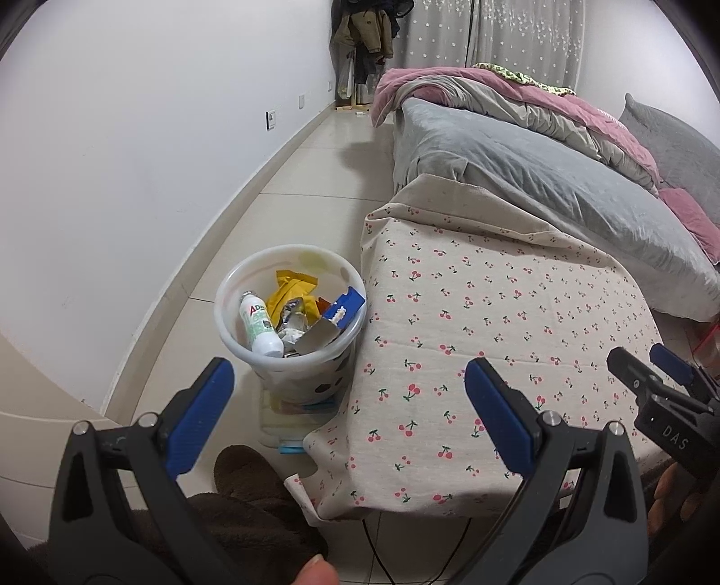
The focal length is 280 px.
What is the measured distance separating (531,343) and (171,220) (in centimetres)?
79.1

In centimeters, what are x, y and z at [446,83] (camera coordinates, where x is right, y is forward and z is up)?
(37.0, 80.6, 76.5)

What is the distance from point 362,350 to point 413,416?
0.086 metres

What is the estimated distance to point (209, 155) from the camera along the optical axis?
2.302 ft

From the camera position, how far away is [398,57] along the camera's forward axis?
6.482 feet

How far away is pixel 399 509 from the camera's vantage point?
167 millimetres

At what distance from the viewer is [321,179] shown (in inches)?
46.42

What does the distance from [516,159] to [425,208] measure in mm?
198

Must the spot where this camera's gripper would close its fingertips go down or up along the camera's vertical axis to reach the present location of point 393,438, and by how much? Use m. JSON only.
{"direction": "down", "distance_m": 0.099}

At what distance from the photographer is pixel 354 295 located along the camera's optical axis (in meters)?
0.294

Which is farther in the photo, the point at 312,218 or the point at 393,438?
the point at 312,218

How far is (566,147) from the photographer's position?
0.771m

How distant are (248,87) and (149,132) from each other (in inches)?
21.27

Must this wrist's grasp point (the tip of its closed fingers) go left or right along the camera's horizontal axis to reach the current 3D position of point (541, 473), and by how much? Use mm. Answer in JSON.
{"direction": "right", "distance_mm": 46}

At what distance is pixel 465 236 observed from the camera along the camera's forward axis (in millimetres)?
402

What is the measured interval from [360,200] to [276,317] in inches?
32.21

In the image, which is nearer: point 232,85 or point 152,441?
point 152,441

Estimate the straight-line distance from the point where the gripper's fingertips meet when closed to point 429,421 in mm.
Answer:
147

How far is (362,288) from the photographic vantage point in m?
0.333

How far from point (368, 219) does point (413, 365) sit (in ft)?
0.892

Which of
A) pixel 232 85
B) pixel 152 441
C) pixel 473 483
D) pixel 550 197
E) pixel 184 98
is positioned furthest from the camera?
pixel 232 85

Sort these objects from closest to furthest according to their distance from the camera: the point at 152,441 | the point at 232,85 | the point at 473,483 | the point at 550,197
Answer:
the point at 152,441 → the point at 473,483 → the point at 550,197 → the point at 232,85

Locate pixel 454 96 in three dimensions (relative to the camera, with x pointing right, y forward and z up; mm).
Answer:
(394, 810, 704)

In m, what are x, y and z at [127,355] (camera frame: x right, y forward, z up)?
(-0.500, 0.459, -0.161)

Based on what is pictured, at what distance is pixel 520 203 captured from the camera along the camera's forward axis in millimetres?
374

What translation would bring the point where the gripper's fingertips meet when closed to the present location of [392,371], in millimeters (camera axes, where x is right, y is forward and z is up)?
(41, 124, -49)

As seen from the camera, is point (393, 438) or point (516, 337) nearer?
point (393, 438)
